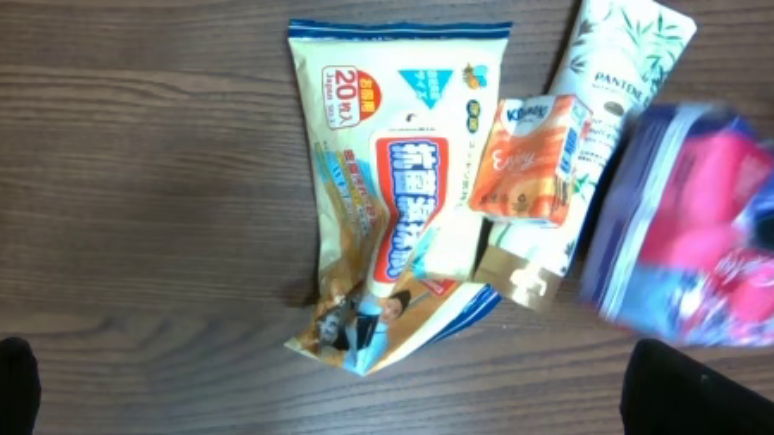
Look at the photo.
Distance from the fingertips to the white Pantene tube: 33.5 centimetres.
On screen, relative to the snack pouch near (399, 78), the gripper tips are lower.
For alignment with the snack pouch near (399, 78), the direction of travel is right.
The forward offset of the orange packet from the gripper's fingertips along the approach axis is 24.4 centimetres.
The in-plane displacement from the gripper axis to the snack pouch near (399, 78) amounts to 4.7 centimetres to the right and 2.2 centimetres down.
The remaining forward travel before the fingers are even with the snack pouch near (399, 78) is 24.9 centimetres.
